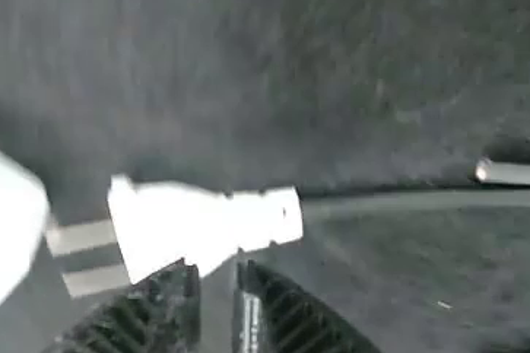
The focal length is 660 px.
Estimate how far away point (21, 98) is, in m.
0.132
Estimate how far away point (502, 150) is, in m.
0.142
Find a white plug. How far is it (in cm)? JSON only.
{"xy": [167, 222], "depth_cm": 14.9}
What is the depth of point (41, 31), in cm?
12.4
